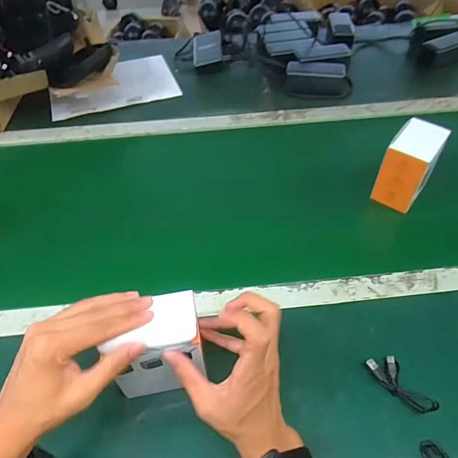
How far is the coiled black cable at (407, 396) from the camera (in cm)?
44.0
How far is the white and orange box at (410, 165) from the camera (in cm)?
63.4
